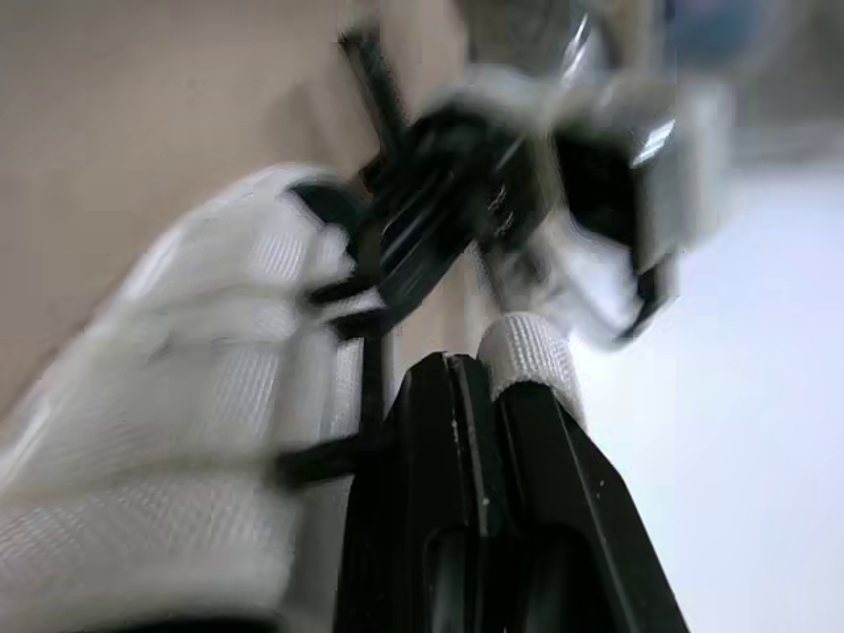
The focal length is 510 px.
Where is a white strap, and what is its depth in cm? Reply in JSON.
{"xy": [526, 359], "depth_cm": 7.6}
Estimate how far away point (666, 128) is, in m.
0.116
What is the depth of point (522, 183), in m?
0.152
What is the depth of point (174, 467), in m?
0.070
